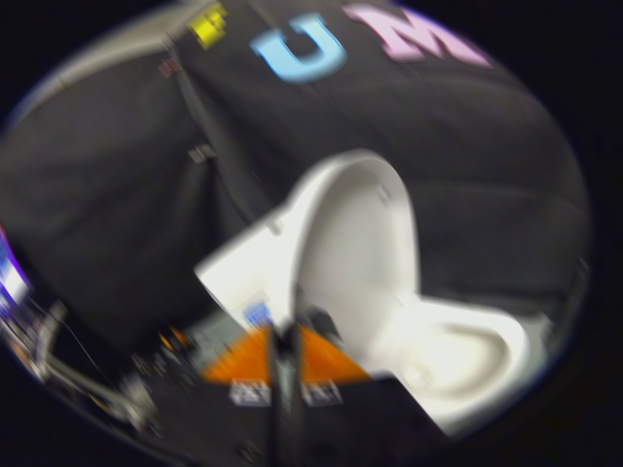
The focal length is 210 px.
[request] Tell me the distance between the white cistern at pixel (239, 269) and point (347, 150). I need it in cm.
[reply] That's roughly 57.1 cm.
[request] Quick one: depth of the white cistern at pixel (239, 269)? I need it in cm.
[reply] The depth is 27.3 cm.
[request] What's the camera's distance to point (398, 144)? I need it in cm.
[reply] 53.8 cm or so.
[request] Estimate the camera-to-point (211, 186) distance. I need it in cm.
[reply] Somewhere near 96.1 cm.
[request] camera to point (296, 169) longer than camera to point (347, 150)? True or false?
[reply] true
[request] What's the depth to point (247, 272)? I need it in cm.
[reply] 26.1 cm.
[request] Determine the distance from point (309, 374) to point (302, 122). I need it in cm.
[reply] I'd say 79.0 cm.
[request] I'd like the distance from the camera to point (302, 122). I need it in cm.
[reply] Looks like 66.5 cm.
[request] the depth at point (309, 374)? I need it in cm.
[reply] 7.8 cm.
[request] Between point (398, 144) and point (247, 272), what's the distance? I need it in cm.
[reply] Just about 56.7 cm.
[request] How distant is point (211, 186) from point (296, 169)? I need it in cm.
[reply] Roughly 46.0 cm.
